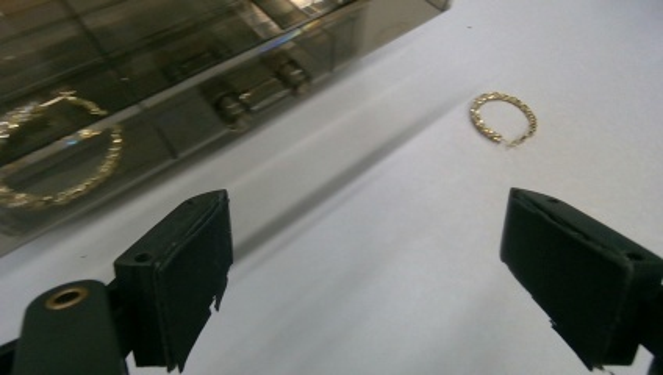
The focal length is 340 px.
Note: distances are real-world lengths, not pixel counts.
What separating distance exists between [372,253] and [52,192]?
132 mm

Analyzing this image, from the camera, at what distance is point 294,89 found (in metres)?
0.118

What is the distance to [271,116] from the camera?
21.9 centimetres

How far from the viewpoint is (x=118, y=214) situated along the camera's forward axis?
18.0 centimetres

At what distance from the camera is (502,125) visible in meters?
0.222

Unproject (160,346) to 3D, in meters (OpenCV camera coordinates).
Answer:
(-0.032, 0.030, 0.064)

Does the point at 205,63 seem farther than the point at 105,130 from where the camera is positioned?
Yes

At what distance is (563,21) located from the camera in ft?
0.932

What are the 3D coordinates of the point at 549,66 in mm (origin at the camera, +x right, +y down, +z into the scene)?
(166, -91, 254)

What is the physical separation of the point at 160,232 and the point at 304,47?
80 millimetres

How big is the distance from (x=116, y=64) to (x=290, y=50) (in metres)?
0.084

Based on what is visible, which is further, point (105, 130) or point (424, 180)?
point (424, 180)

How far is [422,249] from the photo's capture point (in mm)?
177

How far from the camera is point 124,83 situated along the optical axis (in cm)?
15.3

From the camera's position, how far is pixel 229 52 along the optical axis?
17.6 centimetres

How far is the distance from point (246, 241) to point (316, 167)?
0.192 ft

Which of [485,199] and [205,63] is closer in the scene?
[205,63]
